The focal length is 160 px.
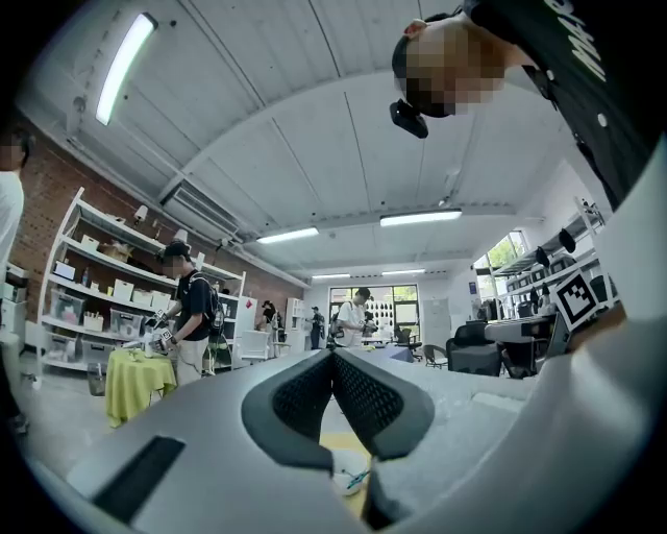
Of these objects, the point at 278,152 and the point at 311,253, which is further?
the point at 311,253

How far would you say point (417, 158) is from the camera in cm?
154.5

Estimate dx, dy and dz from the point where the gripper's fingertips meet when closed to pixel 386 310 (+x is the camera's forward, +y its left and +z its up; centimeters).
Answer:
(558.7, -195.5, -155.7)

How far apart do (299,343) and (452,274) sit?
20.772ft

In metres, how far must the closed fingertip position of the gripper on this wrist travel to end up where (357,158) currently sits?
2.077

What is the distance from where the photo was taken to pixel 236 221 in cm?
274.2

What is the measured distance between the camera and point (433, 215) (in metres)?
1.990

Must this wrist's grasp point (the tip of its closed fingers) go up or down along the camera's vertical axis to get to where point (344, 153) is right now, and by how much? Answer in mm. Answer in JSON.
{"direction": "up", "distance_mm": 1389}

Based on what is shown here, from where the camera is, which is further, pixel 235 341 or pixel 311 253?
pixel 311 253

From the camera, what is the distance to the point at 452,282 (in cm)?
521.3

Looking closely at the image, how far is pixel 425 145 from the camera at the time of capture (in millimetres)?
1366

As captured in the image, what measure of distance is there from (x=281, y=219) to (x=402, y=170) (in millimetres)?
2238

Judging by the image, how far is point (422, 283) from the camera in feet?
18.174

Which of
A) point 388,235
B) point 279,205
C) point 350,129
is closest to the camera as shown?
point 350,129

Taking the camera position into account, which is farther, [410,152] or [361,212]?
[361,212]

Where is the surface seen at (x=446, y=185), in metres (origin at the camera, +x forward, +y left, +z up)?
(1.664, -1.466, 1.082)

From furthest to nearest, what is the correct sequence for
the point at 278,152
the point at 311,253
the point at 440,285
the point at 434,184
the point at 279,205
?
the point at 440,285
the point at 311,253
the point at 279,205
the point at 434,184
the point at 278,152

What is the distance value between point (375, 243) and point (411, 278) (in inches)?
118.86

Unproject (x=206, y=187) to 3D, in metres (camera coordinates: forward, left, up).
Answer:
(1.937, 2.021, 1.282)

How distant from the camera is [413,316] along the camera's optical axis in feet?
17.643

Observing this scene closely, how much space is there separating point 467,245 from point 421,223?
6.285ft

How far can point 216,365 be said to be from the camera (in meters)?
2.133

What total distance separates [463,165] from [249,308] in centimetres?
449.7

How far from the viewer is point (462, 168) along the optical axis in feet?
5.042

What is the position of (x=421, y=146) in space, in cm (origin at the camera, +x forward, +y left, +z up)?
(139.3, -99.1, 138.1)

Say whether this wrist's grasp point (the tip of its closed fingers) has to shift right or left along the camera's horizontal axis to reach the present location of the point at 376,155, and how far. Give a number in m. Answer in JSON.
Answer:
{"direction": "right", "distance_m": 0.494}

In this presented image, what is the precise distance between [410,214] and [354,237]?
1.505 m
